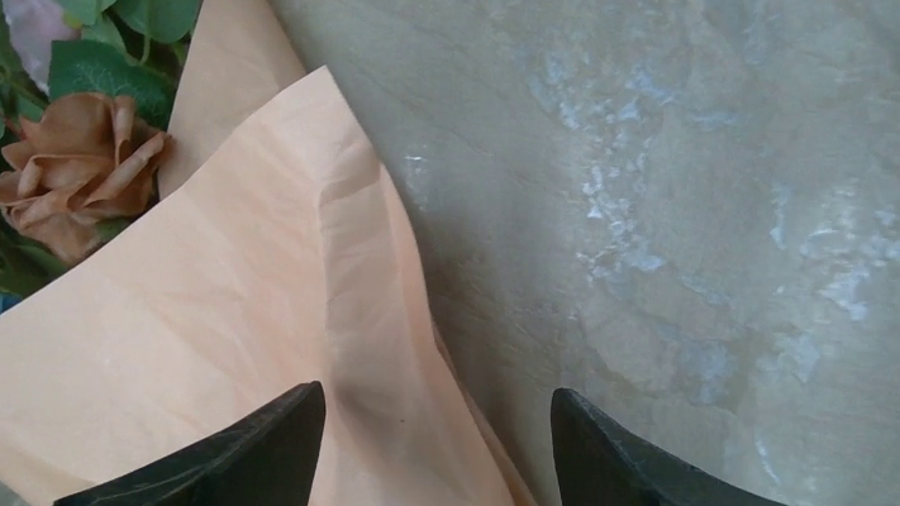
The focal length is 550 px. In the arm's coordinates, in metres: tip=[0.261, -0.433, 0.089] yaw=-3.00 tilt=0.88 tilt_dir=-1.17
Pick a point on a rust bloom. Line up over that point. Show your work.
Rust bloom: pixel (86, 157)
Spot straight below the gripper: (441, 394)
Gap right in the image: about -0.107 m
Gap up in the image: about 0.069 m
Image right, in the arm's axes = (cos(yaw), sin(yaw)) = (cos(-3.00), sin(-3.00)) = (-0.990, -0.141)
Image up, in the arm's axes = (-sin(yaw), cos(yaw)) = (0.141, -0.990)
Move = gap right * image right + gap up * image up = -0.107 * (-0.990, -0.141) + 0.069 * (0.141, -0.990) = (0.116, -0.053) m
Target = tip + move = (0.261, -0.433) + (0.116, -0.053) = (0.377, -0.486) m
Distance to move = sqrt(0.116^2 + (-0.053)^2) = 0.128 m
Lined up already (within 0.02 m)? 0.128 >= 0.02, so no
